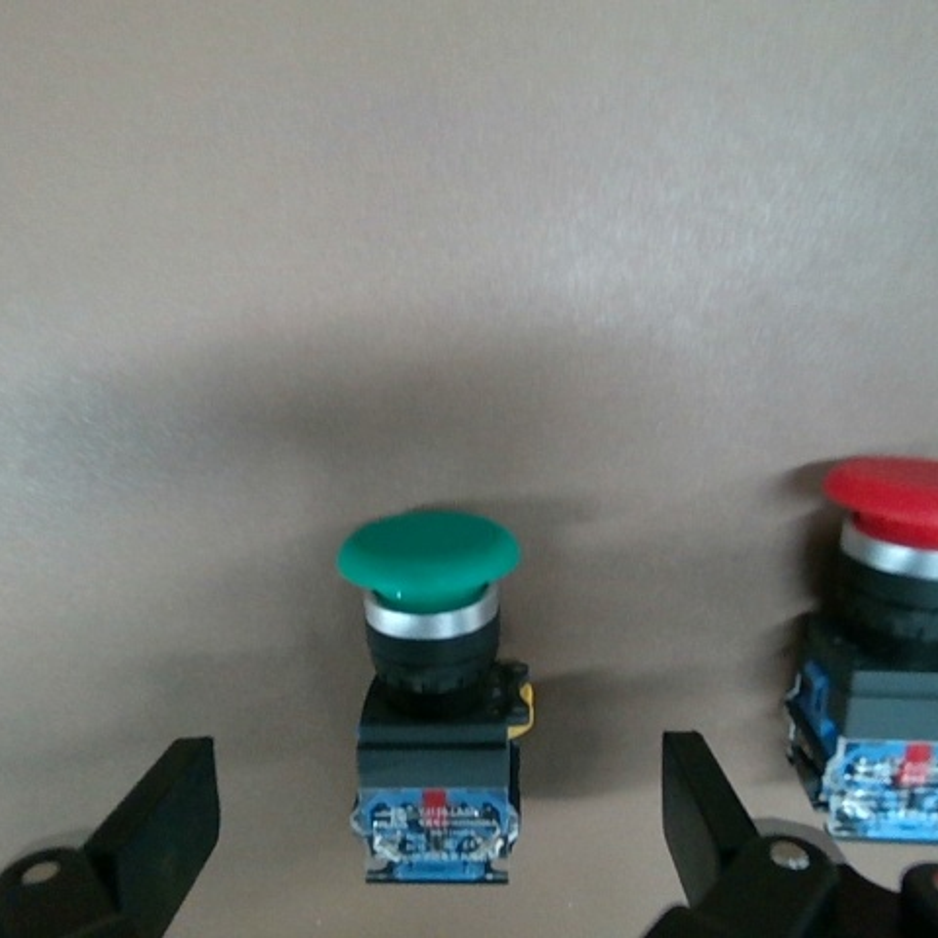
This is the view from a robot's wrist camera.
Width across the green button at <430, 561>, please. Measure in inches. 1.5 inches
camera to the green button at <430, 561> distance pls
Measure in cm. 15.4 centimeters
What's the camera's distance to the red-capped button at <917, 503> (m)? 0.145 meters
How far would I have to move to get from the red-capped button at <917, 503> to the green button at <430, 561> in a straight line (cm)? 9.6 centimeters
